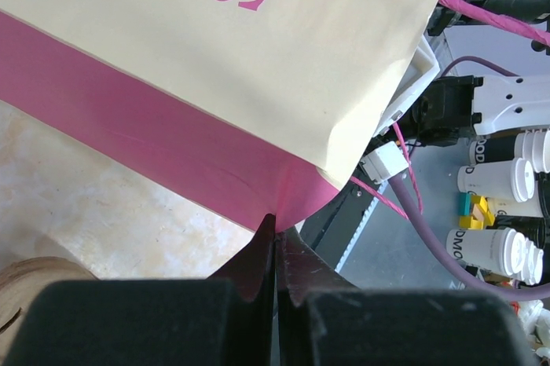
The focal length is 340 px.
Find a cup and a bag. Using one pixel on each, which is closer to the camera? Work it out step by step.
Cup: at (500, 179), depth ≈ 67.8 cm
Bag: at (223, 86), depth ≈ 9.8 cm
Compare the depths: 9.8 < 67.8
Answer: bag
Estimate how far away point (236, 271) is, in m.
0.084
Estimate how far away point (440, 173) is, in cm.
70.1
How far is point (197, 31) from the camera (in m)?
0.097
